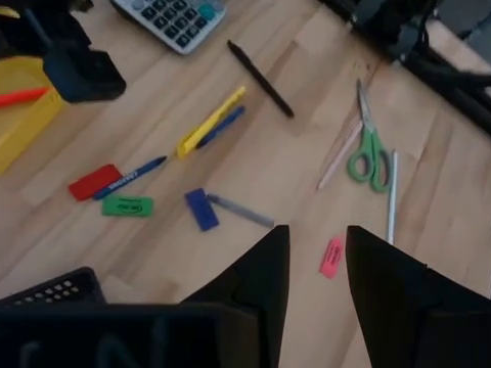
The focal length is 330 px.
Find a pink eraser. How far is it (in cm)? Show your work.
Pixel: (330, 259)
Endpoints: (326, 276), (339, 238)
Size in pixels = sqrt((339 - 326)^2 + (276 - 238)^2) = 40 px
Physical size: about 5.1 cm
Depth = focal length * physical size / size in pixels = 330 * 5.1 / 40 = 42.1 cm
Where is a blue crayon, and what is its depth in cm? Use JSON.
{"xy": [132, 177], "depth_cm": 36.3}
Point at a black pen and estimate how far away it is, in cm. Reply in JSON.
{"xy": [260, 79], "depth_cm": 47.1}
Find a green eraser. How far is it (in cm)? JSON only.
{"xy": [126, 205], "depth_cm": 35.0}
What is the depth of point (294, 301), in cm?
39.1
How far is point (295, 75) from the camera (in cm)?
50.5
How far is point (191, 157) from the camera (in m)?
0.401
